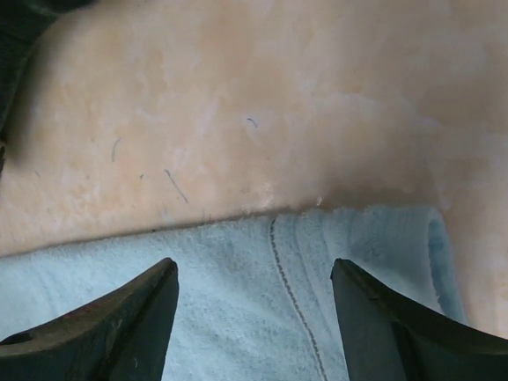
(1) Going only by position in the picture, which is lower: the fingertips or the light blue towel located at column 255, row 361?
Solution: the light blue towel located at column 255, row 361
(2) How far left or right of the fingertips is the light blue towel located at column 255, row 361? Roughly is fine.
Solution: left 3 millimetres
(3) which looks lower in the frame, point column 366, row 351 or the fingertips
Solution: point column 366, row 351
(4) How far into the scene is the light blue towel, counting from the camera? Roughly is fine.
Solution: 217 millimetres
